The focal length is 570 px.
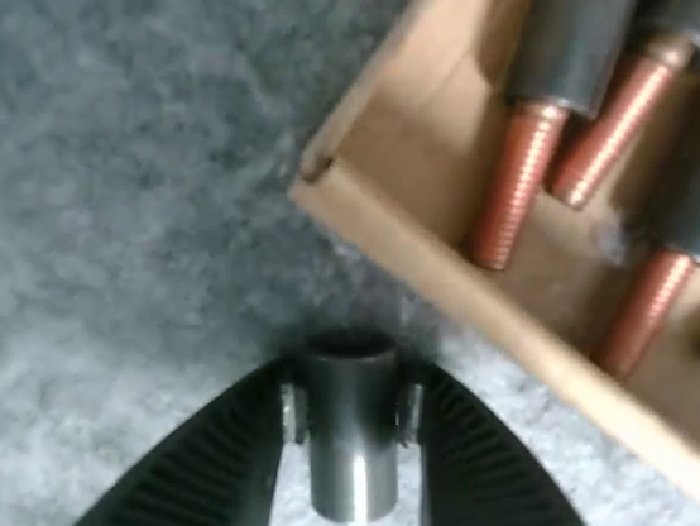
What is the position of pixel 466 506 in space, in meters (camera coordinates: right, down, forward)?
(0.017, 0.036, 0.083)

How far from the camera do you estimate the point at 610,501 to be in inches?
4.73

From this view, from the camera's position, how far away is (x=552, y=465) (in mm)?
117

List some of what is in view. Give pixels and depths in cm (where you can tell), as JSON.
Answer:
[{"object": "dark sleeve", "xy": [350, 446], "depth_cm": 10.1}, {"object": "cardboard box", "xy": [413, 237]}]

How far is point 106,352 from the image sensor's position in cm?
10.6

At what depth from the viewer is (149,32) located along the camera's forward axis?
92mm

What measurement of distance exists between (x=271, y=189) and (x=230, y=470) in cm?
4.7

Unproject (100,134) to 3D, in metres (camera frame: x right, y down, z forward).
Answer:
(-0.042, -0.021, 0.096)

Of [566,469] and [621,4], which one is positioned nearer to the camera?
[621,4]

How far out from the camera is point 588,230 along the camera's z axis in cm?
10.4

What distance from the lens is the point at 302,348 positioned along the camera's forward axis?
4.23 inches

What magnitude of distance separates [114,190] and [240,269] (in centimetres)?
2.5

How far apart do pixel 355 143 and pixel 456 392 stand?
0.159 feet

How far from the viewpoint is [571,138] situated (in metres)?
0.096

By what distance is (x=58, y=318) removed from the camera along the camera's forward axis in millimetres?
104

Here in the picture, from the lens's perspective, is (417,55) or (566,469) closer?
(417,55)

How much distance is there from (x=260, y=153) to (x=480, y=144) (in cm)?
3.8
